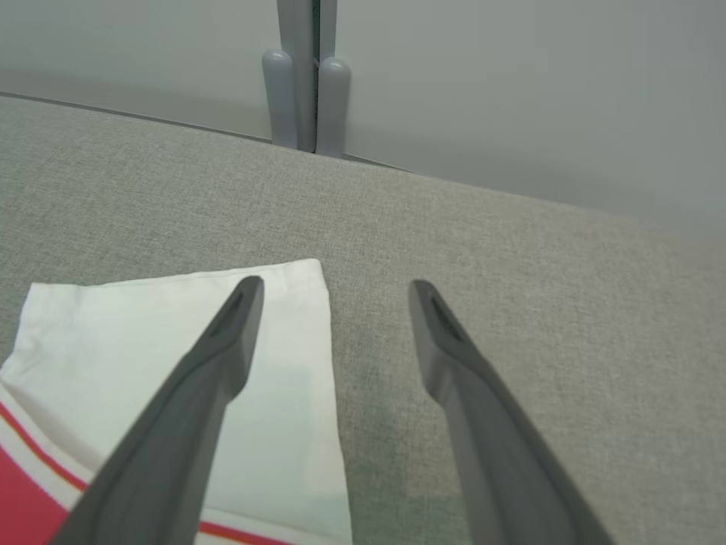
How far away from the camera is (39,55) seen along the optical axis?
46.3 cm

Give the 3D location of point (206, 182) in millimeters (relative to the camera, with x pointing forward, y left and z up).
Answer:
(204, 89, 51)

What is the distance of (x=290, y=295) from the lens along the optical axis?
17.6cm

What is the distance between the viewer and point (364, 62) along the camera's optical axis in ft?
1.348

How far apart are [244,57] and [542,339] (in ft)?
1.470

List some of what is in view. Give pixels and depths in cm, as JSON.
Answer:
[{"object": "grey post", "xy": [304, 76], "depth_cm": 44.1}]

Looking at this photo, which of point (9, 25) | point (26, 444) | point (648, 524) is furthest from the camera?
point (9, 25)

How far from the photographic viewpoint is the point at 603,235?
0.229 metres

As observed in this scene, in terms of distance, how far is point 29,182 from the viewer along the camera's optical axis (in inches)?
7.40

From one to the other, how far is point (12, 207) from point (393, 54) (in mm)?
362

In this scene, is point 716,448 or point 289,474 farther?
point 716,448

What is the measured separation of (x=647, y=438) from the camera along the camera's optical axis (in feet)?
0.569

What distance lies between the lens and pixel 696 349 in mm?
199

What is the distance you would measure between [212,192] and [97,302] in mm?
81

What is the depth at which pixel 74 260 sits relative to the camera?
6.64 inches

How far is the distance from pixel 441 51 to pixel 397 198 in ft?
0.803

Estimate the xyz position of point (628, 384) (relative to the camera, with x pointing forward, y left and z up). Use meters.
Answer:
(0.184, -0.129, -0.054)
